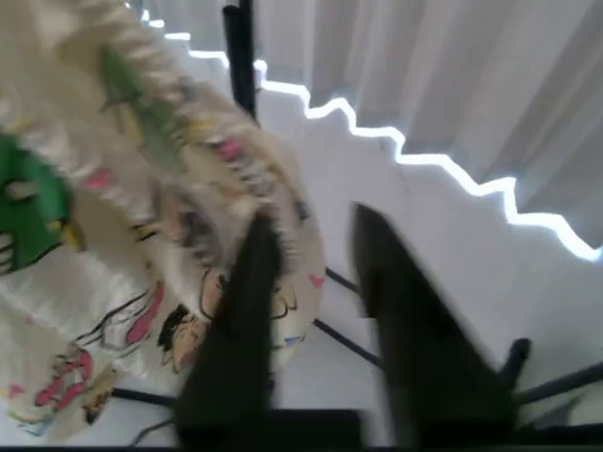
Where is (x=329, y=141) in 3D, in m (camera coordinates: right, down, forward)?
(0.090, -0.283, 1.358)

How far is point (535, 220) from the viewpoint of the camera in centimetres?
120.3

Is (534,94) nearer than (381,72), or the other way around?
(534,94)

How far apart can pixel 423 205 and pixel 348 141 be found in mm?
325

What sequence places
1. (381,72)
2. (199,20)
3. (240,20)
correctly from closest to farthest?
(240,20), (381,72), (199,20)

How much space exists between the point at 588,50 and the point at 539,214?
468mm

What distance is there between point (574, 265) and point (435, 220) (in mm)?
390

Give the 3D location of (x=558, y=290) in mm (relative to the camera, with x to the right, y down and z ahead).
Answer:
(690, 174, 1122)

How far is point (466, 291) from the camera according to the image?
3.690 feet

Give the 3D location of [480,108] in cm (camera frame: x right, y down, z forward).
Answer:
(47.1, -31.2, 109.4)

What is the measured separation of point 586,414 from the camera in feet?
2.118

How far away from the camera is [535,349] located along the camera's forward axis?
104.8 cm

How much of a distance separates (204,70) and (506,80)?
3.413 ft

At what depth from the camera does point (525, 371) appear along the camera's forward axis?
1022mm

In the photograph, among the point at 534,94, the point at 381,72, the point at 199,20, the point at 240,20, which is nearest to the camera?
the point at 240,20

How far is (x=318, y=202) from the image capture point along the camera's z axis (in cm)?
124.9

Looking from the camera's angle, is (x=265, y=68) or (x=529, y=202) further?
(x=265, y=68)

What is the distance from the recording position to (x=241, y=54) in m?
0.615

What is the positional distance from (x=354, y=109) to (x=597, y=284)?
853mm

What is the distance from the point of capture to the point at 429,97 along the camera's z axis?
114.8cm

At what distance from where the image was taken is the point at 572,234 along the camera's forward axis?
1174 mm

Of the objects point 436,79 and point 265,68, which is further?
point 265,68

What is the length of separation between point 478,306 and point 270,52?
3.387ft
